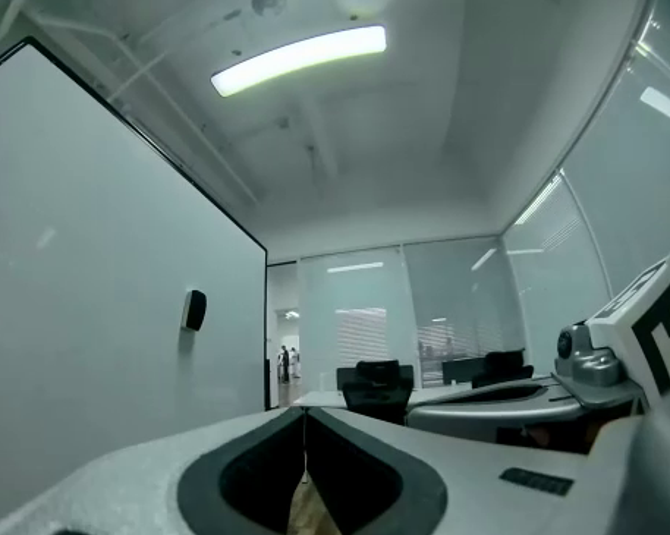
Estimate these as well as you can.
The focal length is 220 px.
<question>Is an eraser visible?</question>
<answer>Yes.</answer>
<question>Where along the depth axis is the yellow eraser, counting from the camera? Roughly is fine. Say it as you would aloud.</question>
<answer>Yellow eraser not found.</answer>
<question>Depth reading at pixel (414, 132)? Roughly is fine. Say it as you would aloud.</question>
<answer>Two hundred fifty-nine centimetres.</answer>
